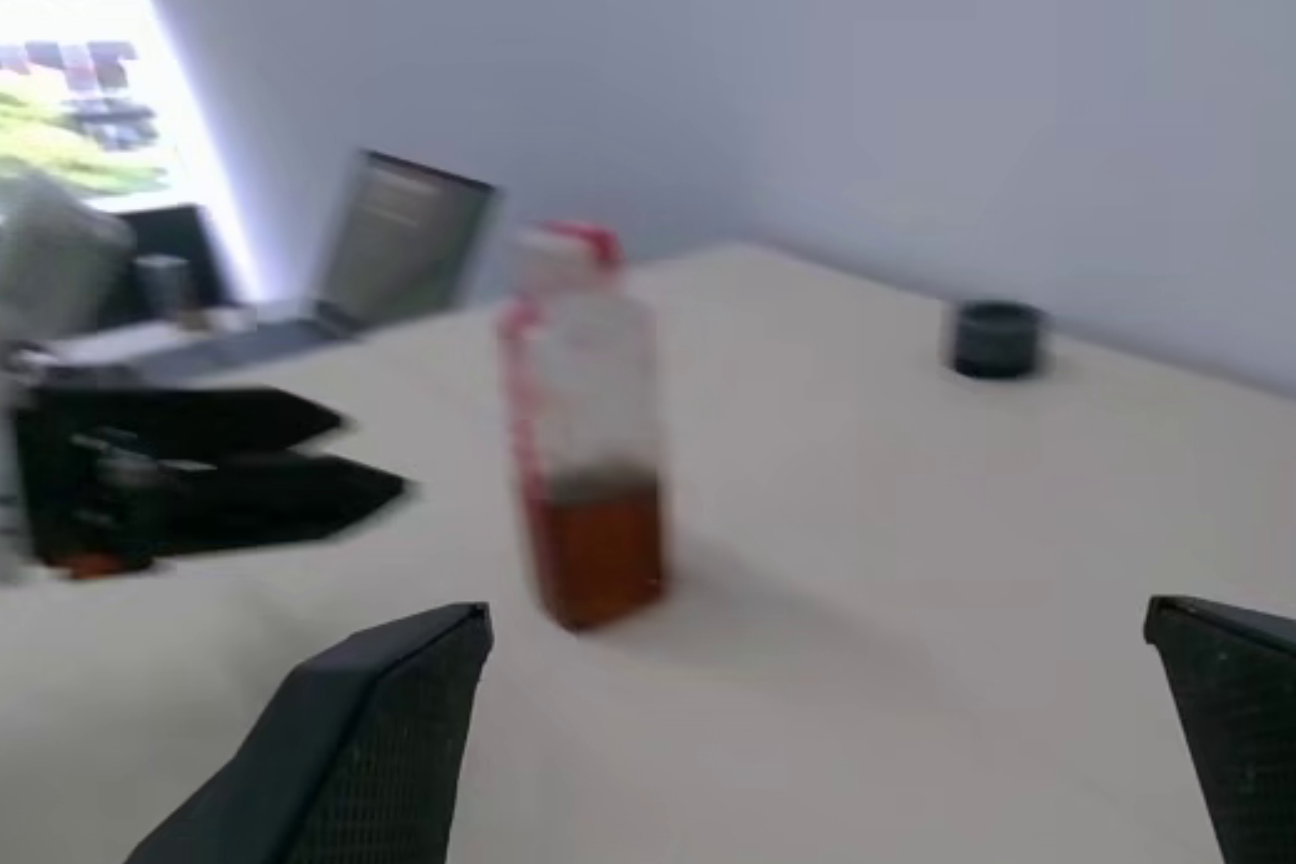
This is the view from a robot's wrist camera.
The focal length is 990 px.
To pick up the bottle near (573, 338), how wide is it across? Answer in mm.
54 millimetres.

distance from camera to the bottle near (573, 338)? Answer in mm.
345 millimetres.

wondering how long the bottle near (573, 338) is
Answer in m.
0.160 metres.

